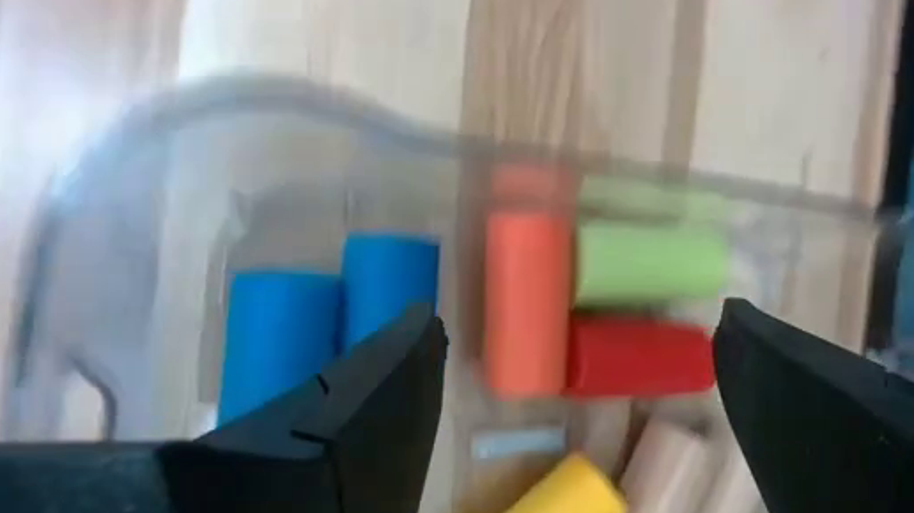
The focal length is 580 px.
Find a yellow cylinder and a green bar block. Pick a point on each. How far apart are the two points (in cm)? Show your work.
Yellow cylinder: pixel (567, 510), depth: about 20.4 cm
Green bar block: pixel (647, 266), depth: about 20.2 cm
Gap across the image: about 9.2 cm
Depth gap = 20.4 - 20.2 = 0.2 cm
Total distance = sqrt(gap across the image^2 + depth gap^2) = sqrt(9.2^2 + 0.2^2) = 9.2 cm
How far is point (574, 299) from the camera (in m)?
0.20
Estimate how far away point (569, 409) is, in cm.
22.6
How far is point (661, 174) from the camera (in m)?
0.24
